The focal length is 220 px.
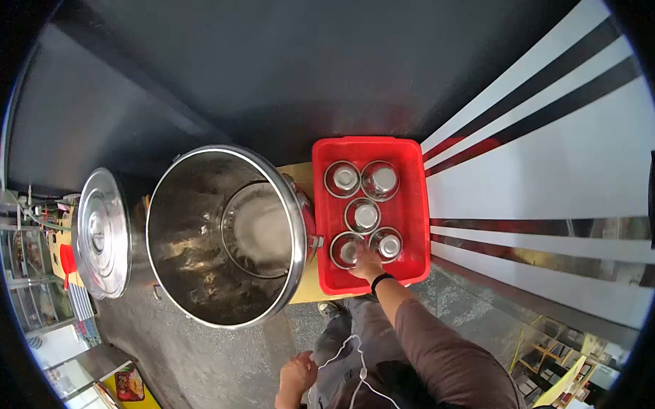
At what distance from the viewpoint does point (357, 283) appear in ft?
2.64

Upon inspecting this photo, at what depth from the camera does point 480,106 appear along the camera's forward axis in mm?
376

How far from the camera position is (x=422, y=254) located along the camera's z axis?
775mm

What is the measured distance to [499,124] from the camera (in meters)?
0.32

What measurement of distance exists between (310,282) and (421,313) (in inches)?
27.34

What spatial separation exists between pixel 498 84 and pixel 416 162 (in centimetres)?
49.6

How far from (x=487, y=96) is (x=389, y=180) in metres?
0.52

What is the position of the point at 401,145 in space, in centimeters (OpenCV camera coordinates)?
(28.7, -22.6, 79.8)

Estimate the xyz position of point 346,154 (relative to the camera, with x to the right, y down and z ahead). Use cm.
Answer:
(7.5, -19.5, 83.8)

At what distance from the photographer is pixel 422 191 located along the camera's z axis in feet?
2.55

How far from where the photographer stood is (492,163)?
0.37m

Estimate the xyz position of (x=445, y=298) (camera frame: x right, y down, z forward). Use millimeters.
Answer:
(811, 658, 1263)

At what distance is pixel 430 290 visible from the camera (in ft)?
4.17

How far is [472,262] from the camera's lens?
48.9cm

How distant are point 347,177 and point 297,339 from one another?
1149 millimetres

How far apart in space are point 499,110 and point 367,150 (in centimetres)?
55.9

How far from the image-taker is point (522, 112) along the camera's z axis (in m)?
0.25

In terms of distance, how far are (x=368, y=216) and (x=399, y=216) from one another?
150mm
